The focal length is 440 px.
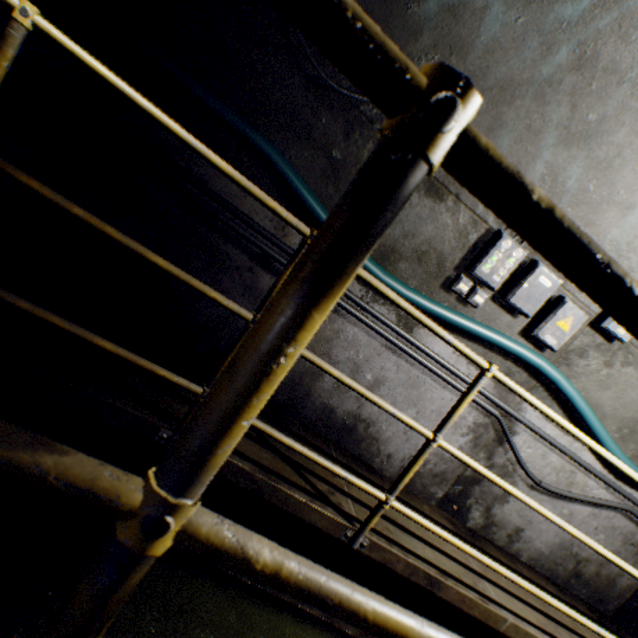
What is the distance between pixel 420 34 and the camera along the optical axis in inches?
124

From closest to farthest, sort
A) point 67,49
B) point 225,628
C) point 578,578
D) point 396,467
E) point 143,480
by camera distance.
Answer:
point 143,480 < point 67,49 < point 225,628 < point 396,467 < point 578,578

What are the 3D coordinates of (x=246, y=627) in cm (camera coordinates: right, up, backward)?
(-44, -187, -251)

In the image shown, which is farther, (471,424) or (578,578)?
(578,578)

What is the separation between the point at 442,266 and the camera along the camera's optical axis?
378 cm

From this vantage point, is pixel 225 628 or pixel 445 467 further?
pixel 445 467

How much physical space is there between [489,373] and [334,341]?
1.55m

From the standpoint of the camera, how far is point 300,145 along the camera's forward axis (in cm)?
338

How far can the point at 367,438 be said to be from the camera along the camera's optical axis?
398cm

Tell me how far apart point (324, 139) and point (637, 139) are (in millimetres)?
2174

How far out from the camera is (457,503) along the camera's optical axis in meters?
4.18

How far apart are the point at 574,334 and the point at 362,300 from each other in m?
1.95

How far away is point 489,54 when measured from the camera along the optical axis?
3163mm

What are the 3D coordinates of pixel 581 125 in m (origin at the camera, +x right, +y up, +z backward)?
(1.84, 1.33, -3.30)

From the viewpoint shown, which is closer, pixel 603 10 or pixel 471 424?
pixel 603 10

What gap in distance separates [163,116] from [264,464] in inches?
73.0

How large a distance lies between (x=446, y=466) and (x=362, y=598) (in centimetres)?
389

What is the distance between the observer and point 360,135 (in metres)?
3.45

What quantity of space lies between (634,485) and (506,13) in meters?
4.28

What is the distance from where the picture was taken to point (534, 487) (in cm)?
423

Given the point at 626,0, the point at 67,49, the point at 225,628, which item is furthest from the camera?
the point at 626,0

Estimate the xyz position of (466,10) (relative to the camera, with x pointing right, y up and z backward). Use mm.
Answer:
(934, 1942, -3050)

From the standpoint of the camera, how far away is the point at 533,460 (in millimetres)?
4190
